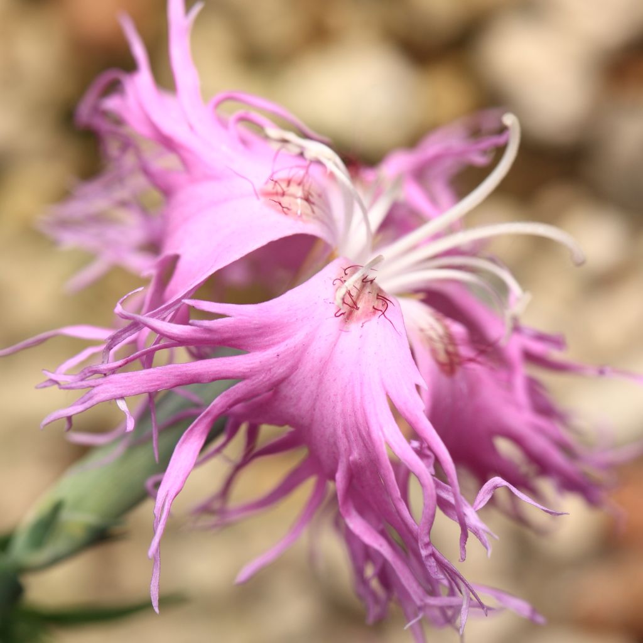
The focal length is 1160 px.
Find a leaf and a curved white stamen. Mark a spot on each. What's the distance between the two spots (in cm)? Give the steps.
Leaf: at (92, 612), depth ≈ 7.9 cm
Curved white stamen: at (485, 235), depth ≈ 6.7 cm
Gap in the image plane ≈ 3.5 cm
Depth gap = 7.9 − 6.7 = 1.2 cm
Straight-line distance = √(gap in the image plane² + depth gap²) = √(3.5² + 1.2²) = 3.7 cm
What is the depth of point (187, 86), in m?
0.07
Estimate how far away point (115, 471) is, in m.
0.07
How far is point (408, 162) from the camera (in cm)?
8.0
